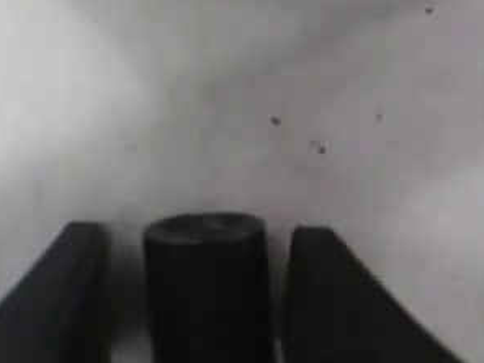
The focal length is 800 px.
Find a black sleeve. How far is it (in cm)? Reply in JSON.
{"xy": [215, 355], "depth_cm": 10.5}
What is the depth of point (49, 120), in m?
0.13
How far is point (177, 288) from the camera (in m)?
0.11
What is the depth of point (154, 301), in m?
0.11
